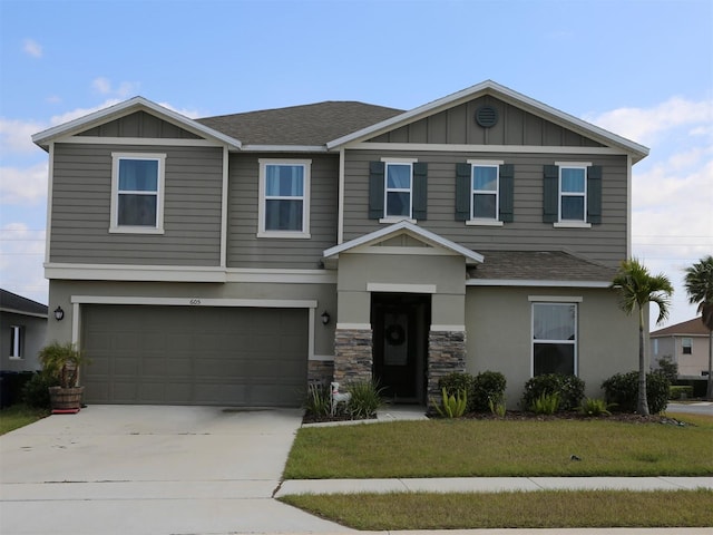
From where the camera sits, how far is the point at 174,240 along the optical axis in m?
18.0

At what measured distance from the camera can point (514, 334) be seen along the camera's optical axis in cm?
1703

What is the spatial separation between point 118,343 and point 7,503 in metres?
9.18

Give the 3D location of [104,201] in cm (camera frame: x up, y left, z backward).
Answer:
(145, 552, -1797)

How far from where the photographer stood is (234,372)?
60.3 feet

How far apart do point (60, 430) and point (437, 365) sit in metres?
7.17

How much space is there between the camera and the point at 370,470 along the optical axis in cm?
1082

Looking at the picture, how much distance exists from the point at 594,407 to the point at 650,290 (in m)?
2.49

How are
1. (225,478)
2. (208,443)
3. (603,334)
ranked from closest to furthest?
1. (225,478)
2. (208,443)
3. (603,334)

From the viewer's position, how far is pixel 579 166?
61.1ft

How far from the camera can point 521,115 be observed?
18641 mm

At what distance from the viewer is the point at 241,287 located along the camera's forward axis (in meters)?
18.3

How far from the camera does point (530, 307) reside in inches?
673

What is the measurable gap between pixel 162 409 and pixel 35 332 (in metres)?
11.0

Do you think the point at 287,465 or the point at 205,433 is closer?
the point at 287,465

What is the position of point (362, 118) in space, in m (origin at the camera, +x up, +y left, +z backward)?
(3.88, -0.16, -21.42)

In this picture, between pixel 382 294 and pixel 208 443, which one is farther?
pixel 382 294

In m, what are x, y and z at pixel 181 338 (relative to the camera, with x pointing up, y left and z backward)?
(-1.59, 3.93, -18.41)

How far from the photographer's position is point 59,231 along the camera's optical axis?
17922 mm

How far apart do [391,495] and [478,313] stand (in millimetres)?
8129

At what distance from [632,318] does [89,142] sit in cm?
1226

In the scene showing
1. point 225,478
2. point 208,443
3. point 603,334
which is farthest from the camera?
point 603,334

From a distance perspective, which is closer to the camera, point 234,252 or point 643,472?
point 643,472
